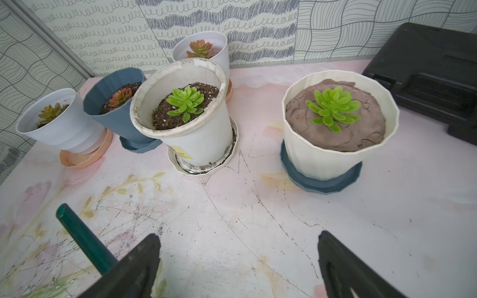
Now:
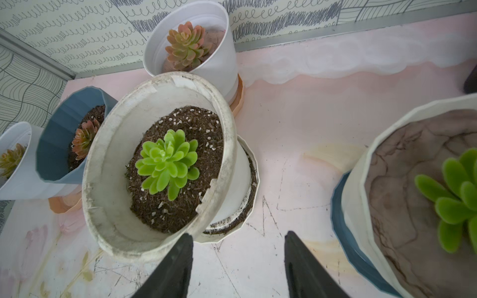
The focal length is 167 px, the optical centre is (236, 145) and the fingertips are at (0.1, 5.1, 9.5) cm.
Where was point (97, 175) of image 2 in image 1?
[139, 106]
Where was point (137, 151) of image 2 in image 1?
[161, 103]
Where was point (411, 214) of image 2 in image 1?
[307, 120]
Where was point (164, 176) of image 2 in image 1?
[183, 106]
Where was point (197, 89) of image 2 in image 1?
[207, 66]
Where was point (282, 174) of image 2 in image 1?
[253, 137]
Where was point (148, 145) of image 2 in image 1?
[175, 90]
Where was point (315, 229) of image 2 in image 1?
[272, 166]
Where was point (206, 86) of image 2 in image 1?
[213, 63]
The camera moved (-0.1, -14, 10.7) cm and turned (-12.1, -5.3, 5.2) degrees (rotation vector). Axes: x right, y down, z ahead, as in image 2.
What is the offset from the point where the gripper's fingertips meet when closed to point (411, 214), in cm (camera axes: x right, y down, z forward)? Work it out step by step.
Same point in image 1: (307, 120)
Lens distortion: small
With the camera's turn undone = (307, 120) rotated by (12.1, 5.3, -5.2) degrees = (327, 72)
Disparity in y = 72 − 214 = -142 px
Pixels from centre = 72 − 145 = -73 px
Depth = (focal length × move down − pixels from centre × move ahead) ÷ disparity = (167 × (-14) − (-73) × 10.7) ÷ (-142) = (-2338 − (-781.1)) ÷ (-142) = -1556.9 ÷ (-142) = 11.0 cm
Right of the camera ≈ 11.6 cm
Down from the camera ≈ 4.3 cm
Offset = (right, down, depth) − fingertips = (11.6, 4.3, 11.0) − (0.1, 5.1, 9.5) = (11.5, -0.8, 1.5) cm
Between the fingers? no
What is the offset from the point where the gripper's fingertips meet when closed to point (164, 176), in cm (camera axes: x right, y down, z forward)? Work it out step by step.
Same point in image 1: (183, 106)
Lens distortion: small
With the camera's turn undone = (183, 106) rotated by (12.1, 5.3, -5.2) degrees = (191, 73)
Disparity in y = 73 − 176 = -103 px
Pixels from centre = 73 − 145 = -72 px
Depth = (focal length × move down − pixels from centre × move ahead) ÷ disparity = (167 × (-14) − (-72) × 10.7) ÷ (-103) = (-2338 − (-770.4)) ÷ (-103) = -1567.6 ÷ (-103) = 15.2 cm
Right of the camera ≈ -6.5 cm
Down from the camera ≈ 2.6 cm
Offset = (right, down, depth) − fingertips = (-6.5, 2.6, 15.2) − (0.1, 5.1, 9.5) = (-6.6, -2.5, 5.7) cm
Between the fingers? no
